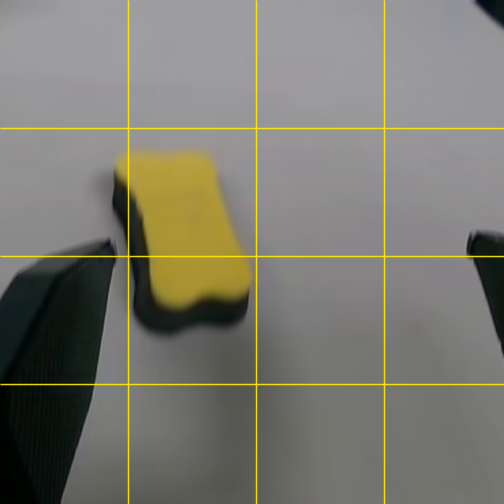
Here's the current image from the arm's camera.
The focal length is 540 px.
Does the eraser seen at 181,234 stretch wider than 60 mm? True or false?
false

